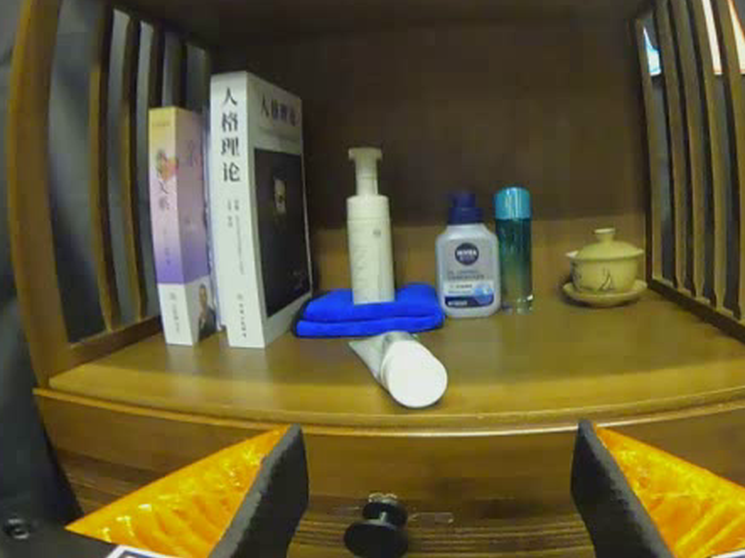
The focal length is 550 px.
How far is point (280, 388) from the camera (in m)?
0.35
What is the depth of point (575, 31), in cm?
62.8
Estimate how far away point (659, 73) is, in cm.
58.0
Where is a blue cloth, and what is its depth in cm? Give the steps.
Pixel: (334, 317)
Opposite edges: (301, 317), (440, 305)
Span in pixels = √((440 - 301)² + (317 - 305)²) = 140 px
Actual span ≈ 12.9 cm
Distance from the camera = focal length · actual span / span in pixels = 550 · 12.9 / 140 = 50.7 cm
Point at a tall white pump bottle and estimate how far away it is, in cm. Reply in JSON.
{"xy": [371, 263], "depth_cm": 54.4}
